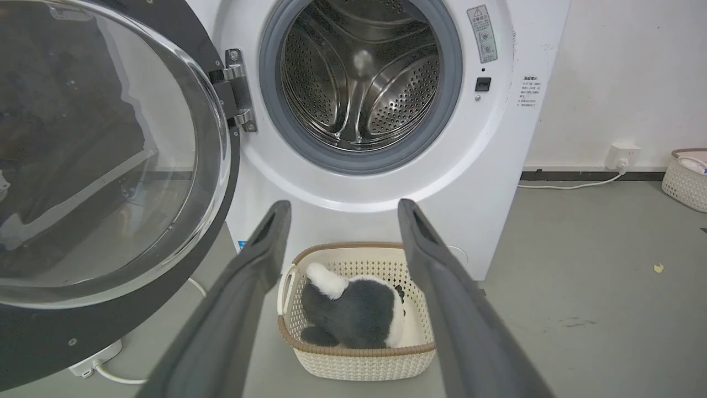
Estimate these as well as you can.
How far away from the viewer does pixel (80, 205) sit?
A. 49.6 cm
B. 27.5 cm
B
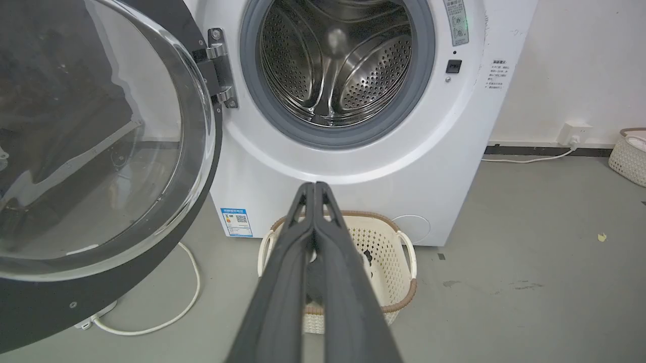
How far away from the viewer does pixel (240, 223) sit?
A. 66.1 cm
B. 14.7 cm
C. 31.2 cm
A
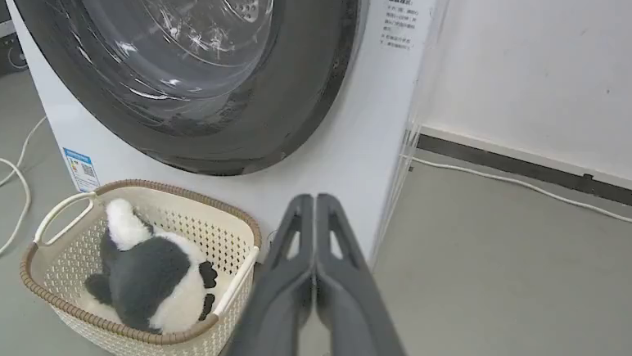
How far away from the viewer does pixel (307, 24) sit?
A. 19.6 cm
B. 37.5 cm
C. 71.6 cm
B
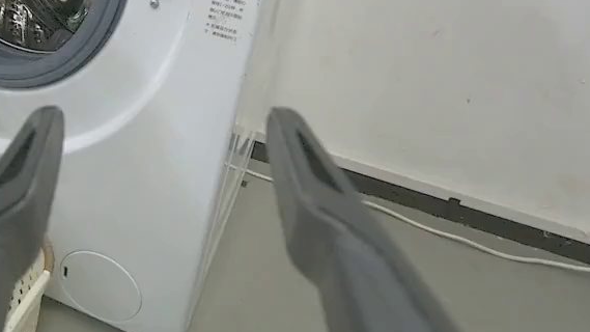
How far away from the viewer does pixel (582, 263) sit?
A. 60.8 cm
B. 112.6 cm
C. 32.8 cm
B
